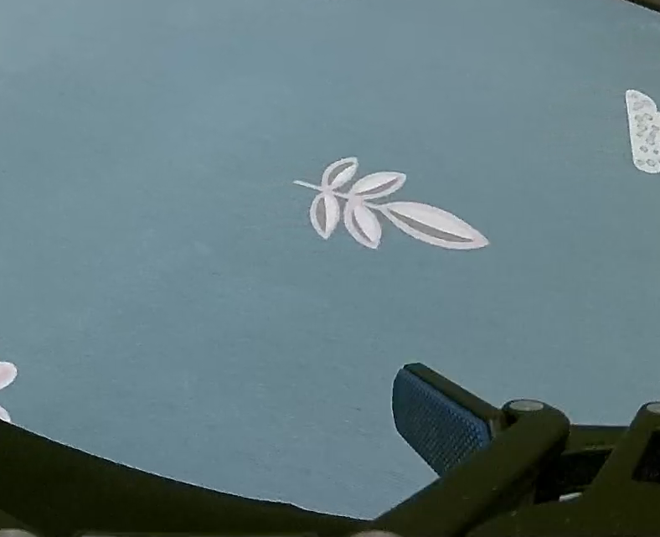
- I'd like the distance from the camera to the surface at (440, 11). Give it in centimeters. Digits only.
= 60.9
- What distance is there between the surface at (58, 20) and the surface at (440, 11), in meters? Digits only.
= 0.391
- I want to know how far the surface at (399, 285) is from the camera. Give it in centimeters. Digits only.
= 34.8
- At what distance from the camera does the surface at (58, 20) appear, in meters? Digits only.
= 0.533
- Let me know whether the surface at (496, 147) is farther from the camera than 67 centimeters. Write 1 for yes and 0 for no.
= 0
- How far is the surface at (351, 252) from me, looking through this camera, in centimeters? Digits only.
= 36.1
